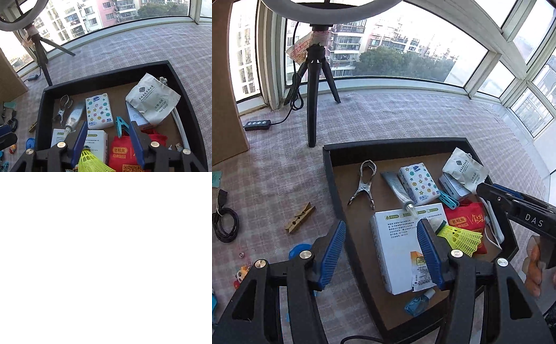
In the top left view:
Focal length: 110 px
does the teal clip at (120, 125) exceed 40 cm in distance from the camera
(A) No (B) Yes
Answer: A
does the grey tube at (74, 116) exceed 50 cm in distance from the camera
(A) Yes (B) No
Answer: B
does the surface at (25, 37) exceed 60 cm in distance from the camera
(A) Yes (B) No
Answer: B
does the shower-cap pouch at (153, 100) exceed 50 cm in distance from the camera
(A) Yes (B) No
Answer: B
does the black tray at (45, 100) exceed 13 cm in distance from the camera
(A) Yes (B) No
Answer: A
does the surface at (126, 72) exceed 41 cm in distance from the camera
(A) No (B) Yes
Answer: A
